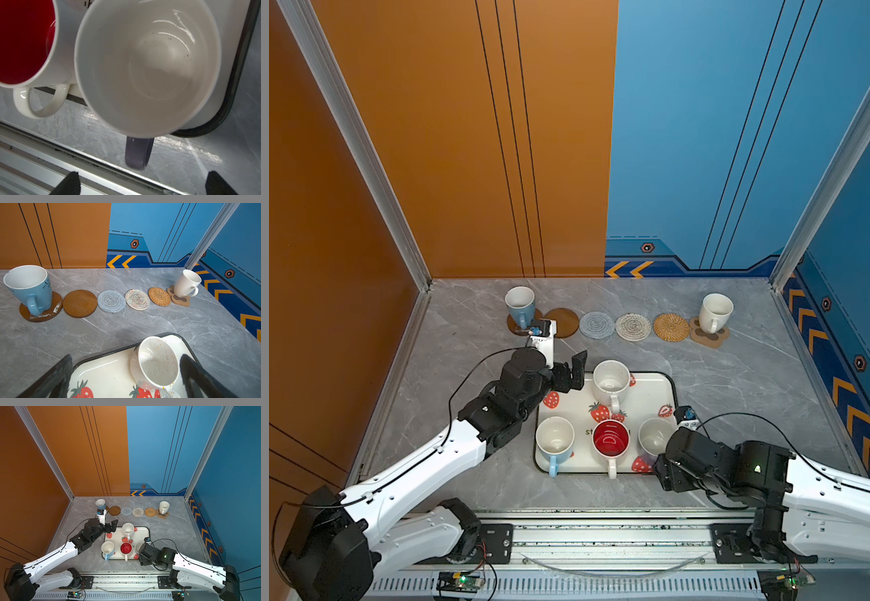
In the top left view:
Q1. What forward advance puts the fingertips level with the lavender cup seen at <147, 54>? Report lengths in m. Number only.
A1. 0.115

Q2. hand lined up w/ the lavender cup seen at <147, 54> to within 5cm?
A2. Yes.

